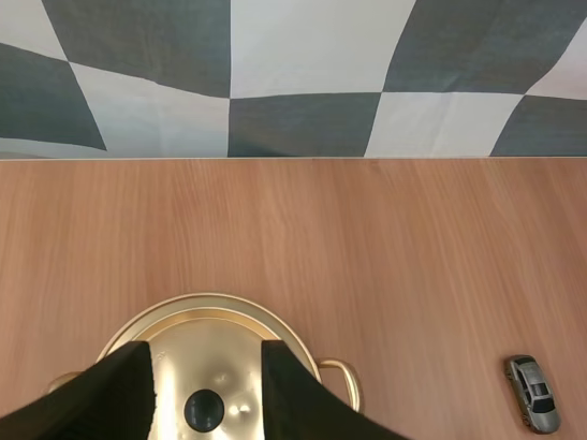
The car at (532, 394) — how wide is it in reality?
Approximately 2.9 centimeters.
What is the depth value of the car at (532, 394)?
Approximately 36.7 centimeters.
